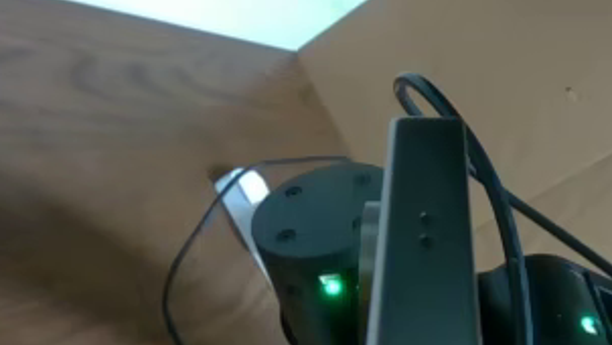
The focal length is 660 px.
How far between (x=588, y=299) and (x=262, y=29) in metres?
0.827

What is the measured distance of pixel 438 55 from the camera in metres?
1.034

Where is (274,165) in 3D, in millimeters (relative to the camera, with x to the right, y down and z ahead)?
(-36, -8, 875)

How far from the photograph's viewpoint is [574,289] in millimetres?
255

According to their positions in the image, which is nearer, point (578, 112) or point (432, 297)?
point (432, 297)

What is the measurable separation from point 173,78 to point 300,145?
0.247m

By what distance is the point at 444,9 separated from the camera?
3.354ft

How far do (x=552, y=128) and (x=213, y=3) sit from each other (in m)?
0.512

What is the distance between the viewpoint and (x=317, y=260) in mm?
227

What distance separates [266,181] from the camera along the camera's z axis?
0.834 metres

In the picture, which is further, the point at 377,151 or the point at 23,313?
the point at 377,151

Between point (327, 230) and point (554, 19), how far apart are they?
0.833 m

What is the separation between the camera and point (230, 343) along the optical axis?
61.0 cm

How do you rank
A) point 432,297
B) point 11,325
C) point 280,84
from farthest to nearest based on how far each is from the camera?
point 280,84, point 11,325, point 432,297

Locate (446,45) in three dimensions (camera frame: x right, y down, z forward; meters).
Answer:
(0.223, -0.199, 1.027)

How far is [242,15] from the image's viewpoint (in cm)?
93.6

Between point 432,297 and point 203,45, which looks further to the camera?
point 203,45

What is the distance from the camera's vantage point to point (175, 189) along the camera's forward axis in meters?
0.675

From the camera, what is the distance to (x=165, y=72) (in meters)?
0.779

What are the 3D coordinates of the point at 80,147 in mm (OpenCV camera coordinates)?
(-184, -20, 598)

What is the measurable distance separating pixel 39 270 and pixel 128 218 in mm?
114

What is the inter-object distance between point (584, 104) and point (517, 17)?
167mm

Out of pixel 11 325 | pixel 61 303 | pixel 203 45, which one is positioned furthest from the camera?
pixel 203 45
